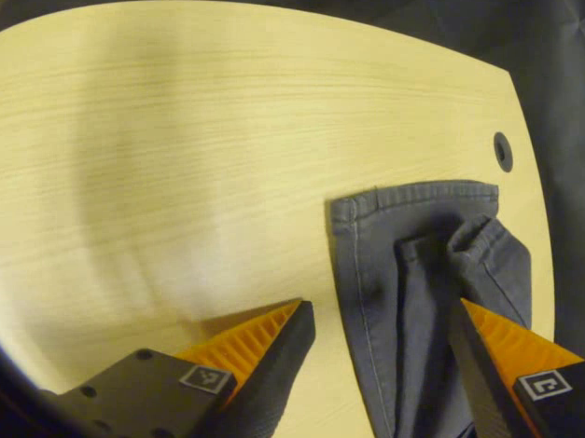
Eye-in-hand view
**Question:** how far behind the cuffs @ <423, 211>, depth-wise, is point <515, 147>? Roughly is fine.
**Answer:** 0.14 m

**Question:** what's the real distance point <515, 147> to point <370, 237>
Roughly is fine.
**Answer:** 0.37 m

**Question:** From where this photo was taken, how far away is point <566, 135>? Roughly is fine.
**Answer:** 0.45 m

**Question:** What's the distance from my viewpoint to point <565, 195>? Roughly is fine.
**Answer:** 0.47 m

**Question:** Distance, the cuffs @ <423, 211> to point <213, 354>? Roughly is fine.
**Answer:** 0.19 m

